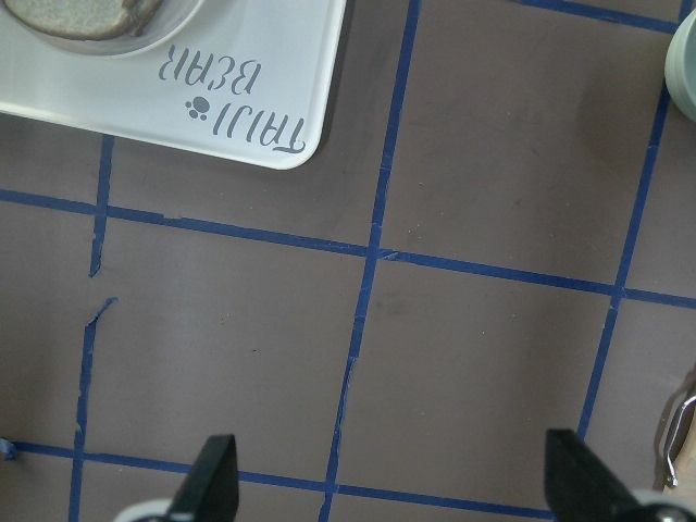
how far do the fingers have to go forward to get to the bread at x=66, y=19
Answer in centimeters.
Approx. 27.7 centimeters.
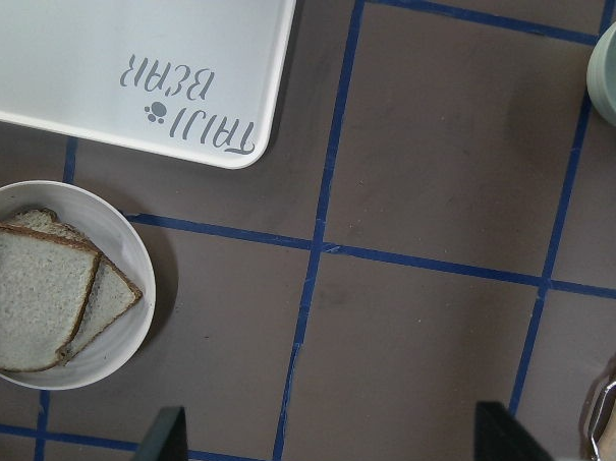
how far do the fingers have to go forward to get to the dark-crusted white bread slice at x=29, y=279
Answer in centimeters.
Approx. 27.7 centimeters.
